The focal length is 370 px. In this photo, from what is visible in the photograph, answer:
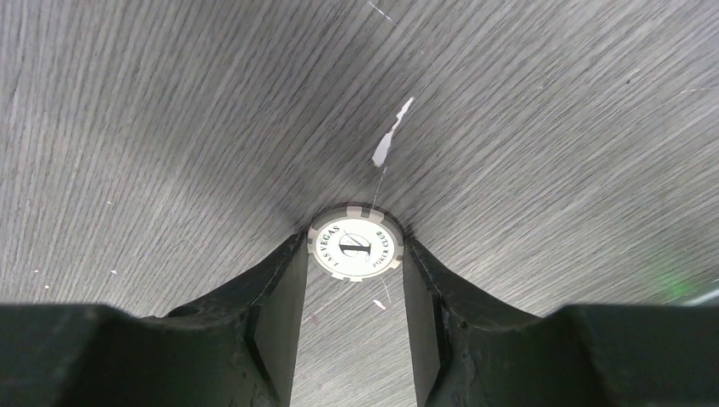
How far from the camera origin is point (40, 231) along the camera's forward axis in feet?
0.512

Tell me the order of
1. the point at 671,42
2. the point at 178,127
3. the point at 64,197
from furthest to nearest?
the point at 64,197, the point at 178,127, the point at 671,42

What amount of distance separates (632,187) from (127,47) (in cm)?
17.0

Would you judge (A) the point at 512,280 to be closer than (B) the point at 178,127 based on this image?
No

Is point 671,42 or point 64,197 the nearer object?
point 671,42

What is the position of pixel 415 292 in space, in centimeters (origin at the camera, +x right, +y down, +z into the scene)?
(1.7, 2.8, 11.6)

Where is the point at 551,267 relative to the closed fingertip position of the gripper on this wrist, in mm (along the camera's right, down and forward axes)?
(84, 10, 5)

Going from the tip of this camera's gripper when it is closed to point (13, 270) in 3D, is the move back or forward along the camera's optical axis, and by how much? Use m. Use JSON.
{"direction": "forward", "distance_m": 0.024}

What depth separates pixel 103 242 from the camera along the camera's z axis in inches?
6.21

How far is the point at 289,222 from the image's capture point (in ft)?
0.478

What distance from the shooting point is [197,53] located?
107mm

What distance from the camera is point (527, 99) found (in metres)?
0.110

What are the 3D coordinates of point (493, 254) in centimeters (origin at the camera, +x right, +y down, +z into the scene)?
(5.4, 2.1, 15.1)

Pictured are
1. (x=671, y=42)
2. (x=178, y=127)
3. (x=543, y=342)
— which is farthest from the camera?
(x=178, y=127)

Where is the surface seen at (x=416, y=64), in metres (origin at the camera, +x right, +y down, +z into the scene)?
(0.016, -0.040, 0.106)

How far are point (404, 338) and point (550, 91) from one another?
0.138 m

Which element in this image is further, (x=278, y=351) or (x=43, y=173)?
(x=43, y=173)

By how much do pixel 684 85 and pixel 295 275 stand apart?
13.2cm

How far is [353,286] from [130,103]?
112 mm

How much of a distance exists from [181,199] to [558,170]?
13.8cm

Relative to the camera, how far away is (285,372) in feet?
0.364

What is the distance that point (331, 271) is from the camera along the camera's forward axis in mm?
155

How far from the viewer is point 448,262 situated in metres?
0.156

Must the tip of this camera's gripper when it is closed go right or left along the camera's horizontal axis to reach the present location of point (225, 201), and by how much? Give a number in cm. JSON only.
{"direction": "left", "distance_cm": 4.9}

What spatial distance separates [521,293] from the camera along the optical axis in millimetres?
166

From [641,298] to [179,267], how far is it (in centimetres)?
21.0

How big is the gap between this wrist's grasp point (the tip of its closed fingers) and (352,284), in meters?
0.027
